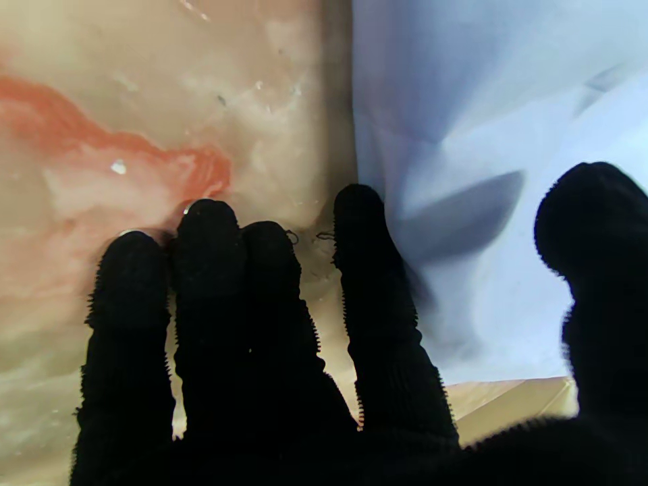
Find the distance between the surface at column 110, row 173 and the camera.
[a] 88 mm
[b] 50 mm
[a]
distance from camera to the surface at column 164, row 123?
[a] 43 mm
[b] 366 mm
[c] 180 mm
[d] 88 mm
[d]
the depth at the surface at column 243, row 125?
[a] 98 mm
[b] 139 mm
[a]
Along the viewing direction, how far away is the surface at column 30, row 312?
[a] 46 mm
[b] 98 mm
[b]
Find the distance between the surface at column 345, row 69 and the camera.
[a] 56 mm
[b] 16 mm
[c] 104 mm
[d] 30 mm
[c]
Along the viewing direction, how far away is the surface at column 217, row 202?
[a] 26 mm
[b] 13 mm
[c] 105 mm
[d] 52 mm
[c]
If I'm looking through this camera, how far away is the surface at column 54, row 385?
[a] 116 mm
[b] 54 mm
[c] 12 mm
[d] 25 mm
[a]
